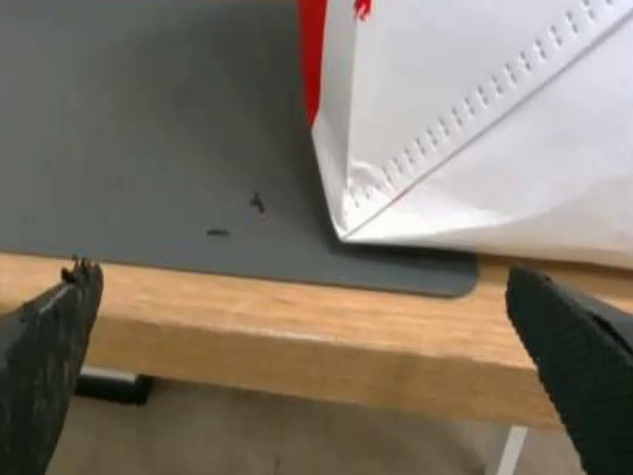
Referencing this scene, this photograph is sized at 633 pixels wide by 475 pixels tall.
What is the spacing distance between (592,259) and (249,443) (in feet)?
3.27

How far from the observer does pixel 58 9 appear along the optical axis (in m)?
0.49

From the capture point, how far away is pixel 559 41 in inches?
7.45

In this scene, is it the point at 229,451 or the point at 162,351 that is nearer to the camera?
the point at 162,351

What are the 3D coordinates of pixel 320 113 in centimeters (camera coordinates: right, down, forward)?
(0.1, -4.1, 22.9)

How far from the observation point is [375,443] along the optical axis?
1137 millimetres

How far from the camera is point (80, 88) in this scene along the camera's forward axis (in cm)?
34.8

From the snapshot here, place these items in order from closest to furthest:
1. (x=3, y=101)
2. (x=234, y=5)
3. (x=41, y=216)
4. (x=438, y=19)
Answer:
(x=438, y=19)
(x=41, y=216)
(x=3, y=101)
(x=234, y=5)

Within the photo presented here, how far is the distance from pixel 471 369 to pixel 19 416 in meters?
0.17

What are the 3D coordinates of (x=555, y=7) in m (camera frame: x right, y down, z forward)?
(0.081, -0.059, 0.184)

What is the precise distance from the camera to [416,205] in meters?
0.22

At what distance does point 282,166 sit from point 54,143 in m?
0.14

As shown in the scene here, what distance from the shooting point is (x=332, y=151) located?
0.733 ft

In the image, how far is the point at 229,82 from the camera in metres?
0.36

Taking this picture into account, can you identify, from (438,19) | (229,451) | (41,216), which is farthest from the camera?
(229,451)

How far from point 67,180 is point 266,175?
10.7 centimetres

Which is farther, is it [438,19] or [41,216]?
[41,216]

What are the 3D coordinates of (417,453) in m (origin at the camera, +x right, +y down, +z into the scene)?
(0.223, 0.362, 1.126)

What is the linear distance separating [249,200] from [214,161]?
0.127ft

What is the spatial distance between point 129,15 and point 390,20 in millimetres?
373

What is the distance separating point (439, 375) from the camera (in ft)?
0.67

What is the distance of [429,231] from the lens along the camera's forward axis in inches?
8.60

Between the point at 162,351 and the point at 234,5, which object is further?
the point at 234,5
